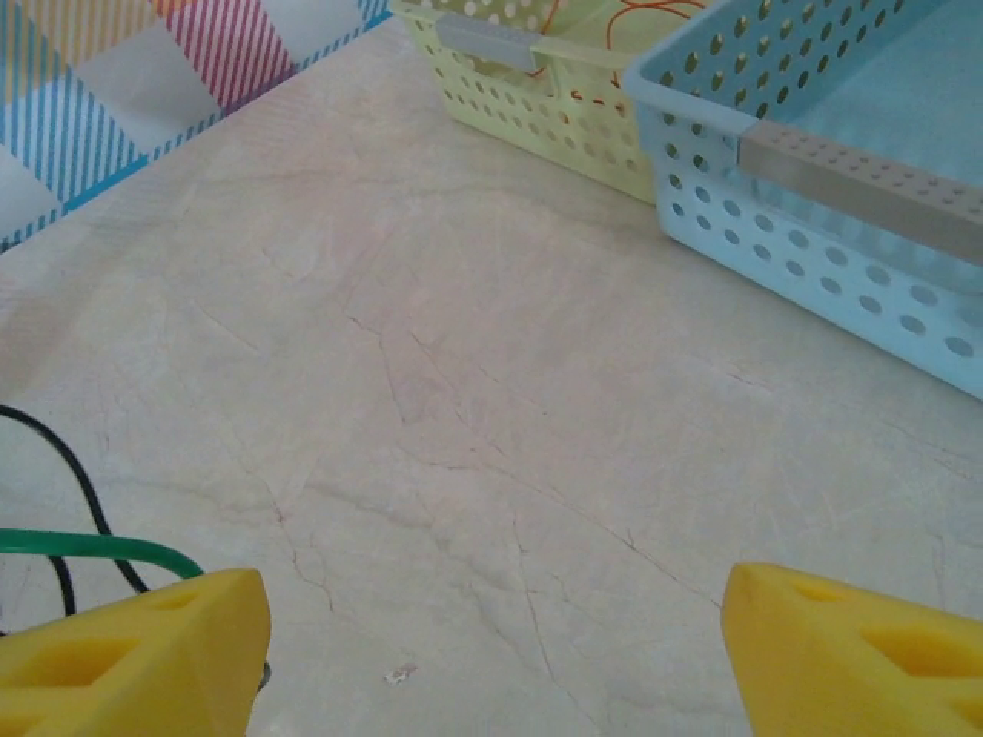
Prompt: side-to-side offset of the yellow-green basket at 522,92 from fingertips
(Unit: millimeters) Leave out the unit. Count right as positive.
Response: 18

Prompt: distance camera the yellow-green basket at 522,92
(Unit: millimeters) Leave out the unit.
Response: 318

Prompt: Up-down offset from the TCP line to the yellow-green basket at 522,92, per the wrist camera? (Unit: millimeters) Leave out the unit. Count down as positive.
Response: -64

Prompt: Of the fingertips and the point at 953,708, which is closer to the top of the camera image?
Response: the fingertips

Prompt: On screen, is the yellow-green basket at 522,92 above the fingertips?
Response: yes

